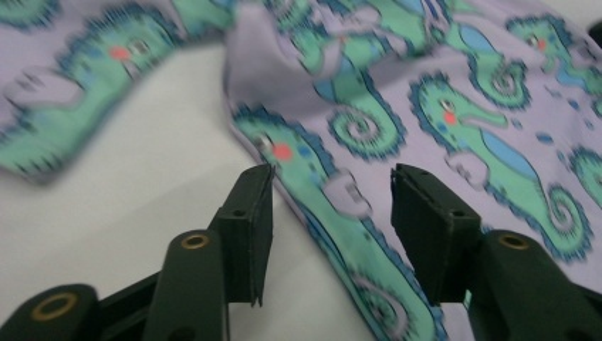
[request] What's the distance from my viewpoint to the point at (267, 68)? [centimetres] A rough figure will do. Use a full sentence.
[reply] Looking through the camera, the point at (267, 68) is about 14 centimetres away.
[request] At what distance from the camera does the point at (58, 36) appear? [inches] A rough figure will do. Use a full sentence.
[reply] Measured from the camera, the point at (58, 36) is 6 inches away.
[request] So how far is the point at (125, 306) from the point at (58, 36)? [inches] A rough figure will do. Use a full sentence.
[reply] The point at (58, 36) lies at a distance from the point at (125, 306) of about 6 inches.
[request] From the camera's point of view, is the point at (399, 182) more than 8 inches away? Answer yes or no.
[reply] no
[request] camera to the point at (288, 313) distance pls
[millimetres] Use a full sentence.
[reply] The point at (288, 313) lies at roughly 107 millimetres from the camera.
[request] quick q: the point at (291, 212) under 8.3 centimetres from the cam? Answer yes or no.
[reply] no
